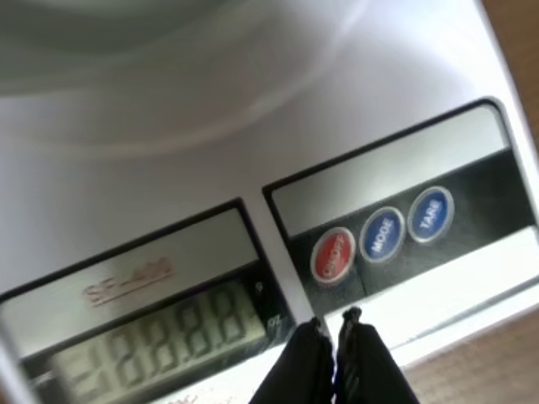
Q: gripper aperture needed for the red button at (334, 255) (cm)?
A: 1.1cm
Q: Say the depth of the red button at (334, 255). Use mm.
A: 128mm
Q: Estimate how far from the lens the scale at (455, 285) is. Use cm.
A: 13.4cm
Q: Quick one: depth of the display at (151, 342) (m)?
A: 0.123m
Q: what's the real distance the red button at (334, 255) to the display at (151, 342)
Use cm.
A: 5.2cm
